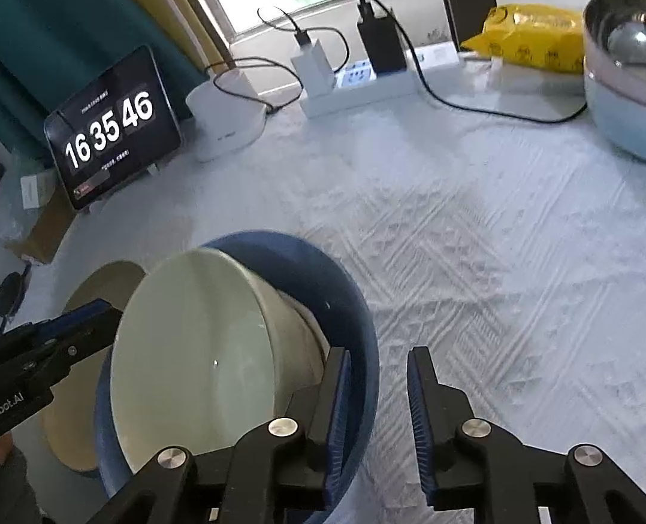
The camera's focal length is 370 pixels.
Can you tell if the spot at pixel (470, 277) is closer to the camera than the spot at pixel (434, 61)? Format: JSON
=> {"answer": true}
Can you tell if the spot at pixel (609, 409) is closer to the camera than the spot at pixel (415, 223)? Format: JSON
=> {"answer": true}
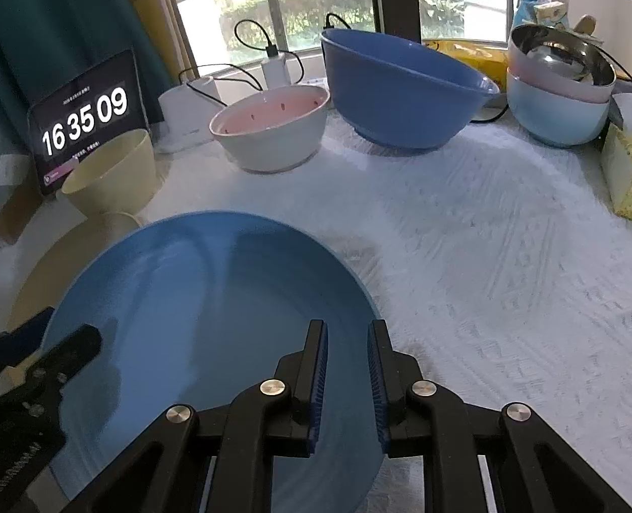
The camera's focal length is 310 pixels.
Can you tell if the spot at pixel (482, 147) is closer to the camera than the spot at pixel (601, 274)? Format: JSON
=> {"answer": false}
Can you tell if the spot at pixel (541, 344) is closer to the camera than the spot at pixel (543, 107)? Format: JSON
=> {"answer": true}
